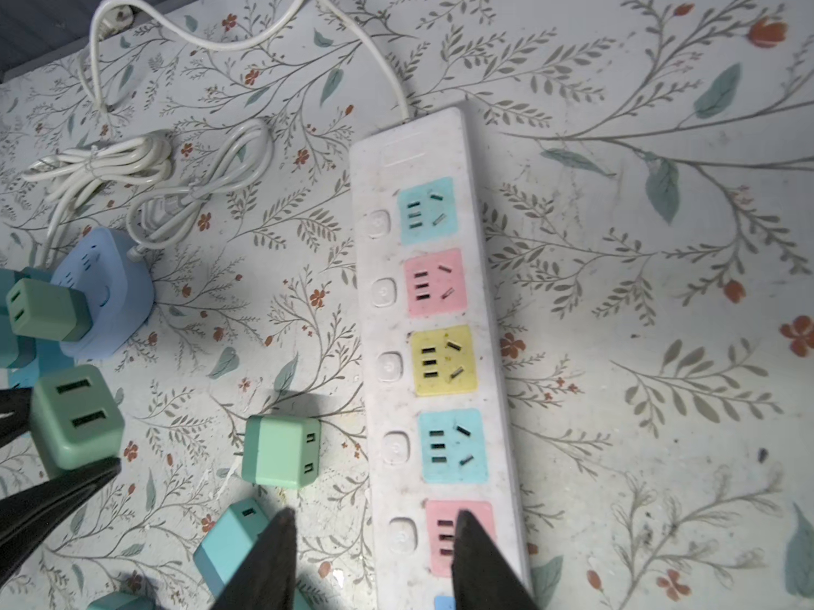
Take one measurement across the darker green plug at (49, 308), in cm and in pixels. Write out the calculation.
Physical span ≈ 4.3 cm
Edges: (43, 339), (54, 285)
Apparent span = √((54 − 43)² + (339 − 285)²) = 55 px
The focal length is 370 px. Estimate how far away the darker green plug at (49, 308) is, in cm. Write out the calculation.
Distance = focal length × physical span ÷ apparent span = 370 × 4.3 ÷ 55 = 28.9 cm
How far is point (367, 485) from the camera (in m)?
0.240
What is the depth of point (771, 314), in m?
0.176
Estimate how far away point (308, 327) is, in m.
0.276
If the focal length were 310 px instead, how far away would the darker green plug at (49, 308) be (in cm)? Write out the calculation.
Distance = focal length × physical span ÷ apparent span = 310 × 4.3 ÷ 55 = 24.2 cm
